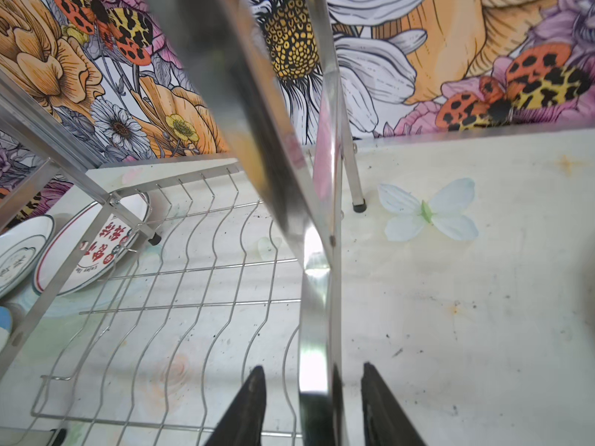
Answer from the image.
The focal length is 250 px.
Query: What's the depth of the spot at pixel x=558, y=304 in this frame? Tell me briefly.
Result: Somewhere near 7.1 inches.
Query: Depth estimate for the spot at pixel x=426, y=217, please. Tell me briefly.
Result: Looks like 10.3 inches.
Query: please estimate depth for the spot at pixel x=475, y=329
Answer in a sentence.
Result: The camera is 7.4 inches from the spot at pixel x=475, y=329.
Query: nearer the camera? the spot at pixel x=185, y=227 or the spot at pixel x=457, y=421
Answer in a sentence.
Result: The spot at pixel x=457, y=421 is nearer the lens.
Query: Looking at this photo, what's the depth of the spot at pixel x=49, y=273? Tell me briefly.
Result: 16.5 inches, roughly.
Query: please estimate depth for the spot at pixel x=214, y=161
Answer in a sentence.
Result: The spot at pixel x=214, y=161 sits about 18.9 inches away.
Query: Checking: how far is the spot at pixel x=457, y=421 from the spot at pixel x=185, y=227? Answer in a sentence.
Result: That's roughly 14.9 inches.
